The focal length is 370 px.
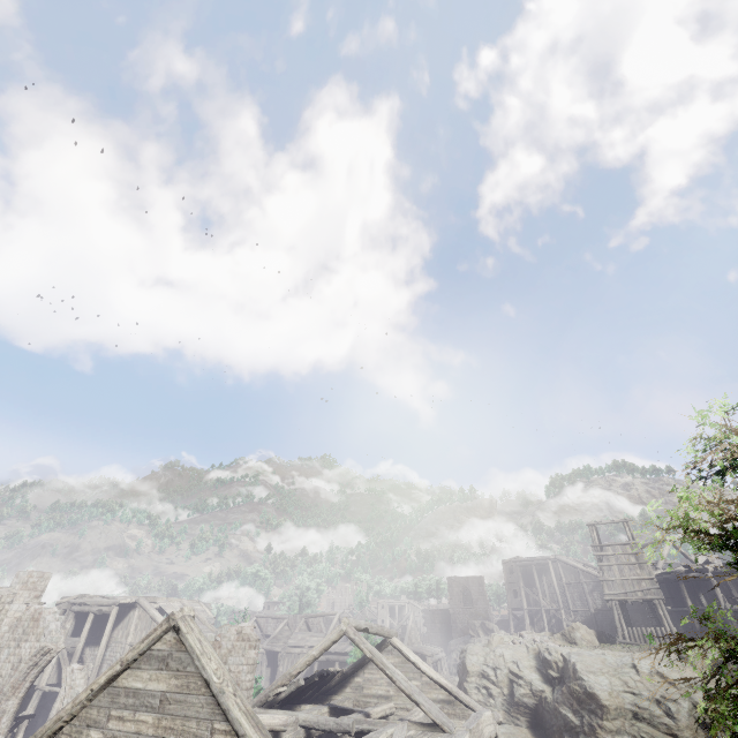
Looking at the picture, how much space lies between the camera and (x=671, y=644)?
4566mm

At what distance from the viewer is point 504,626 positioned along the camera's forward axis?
2175 inches

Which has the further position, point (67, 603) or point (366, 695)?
point (67, 603)

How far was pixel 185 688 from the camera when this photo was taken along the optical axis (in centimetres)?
795

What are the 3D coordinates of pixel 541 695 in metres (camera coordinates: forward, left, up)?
(22.06, -10.31, -19.55)

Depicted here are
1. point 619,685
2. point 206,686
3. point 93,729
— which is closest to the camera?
point 206,686

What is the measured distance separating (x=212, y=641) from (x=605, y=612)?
1774 inches

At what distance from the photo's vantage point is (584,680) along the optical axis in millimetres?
20312

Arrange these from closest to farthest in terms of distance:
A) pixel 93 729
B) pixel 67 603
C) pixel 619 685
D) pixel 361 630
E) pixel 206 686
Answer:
1. pixel 206 686
2. pixel 93 729
3. pixel 361 630
4. pixel 619 685
5. pixel 67 603

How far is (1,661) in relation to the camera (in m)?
19.6

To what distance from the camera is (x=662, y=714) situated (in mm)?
18531

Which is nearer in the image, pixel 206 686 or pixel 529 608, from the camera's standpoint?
pixel 206 686

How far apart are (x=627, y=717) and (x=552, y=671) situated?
4.16m

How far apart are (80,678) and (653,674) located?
30207 mm

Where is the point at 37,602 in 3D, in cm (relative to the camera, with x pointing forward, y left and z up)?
(2142, 1925, -1356)

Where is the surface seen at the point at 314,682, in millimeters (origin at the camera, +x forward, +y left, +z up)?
(16359, 2428, -13880)

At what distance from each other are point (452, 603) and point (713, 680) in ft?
153

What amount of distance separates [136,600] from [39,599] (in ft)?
36.0

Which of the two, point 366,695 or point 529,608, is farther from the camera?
point 529,608

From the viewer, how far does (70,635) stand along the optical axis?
105ft

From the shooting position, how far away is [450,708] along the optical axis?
16.4 m

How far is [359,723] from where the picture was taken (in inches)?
550

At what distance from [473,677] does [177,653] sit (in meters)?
24.7
